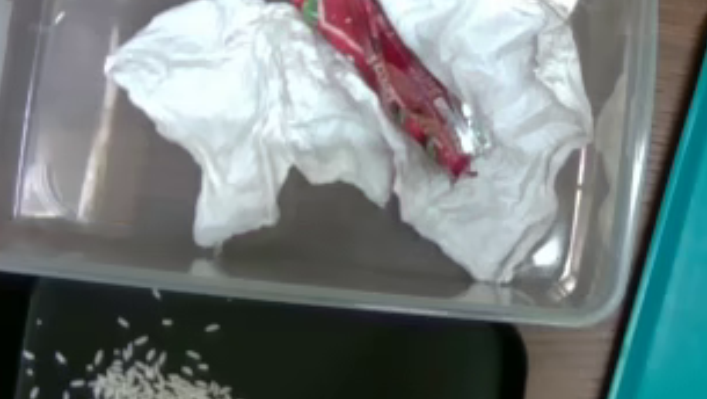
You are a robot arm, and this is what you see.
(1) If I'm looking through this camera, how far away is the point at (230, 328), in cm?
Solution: 41.4 cm.
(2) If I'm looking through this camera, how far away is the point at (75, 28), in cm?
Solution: 43.8 cm.
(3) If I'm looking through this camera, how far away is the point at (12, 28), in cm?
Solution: 41.7 cm.
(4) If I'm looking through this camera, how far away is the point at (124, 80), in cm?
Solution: 41.2 cm.
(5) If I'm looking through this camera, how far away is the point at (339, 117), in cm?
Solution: 38.2 cm.
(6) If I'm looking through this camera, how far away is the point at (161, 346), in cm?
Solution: 41.9 cm.
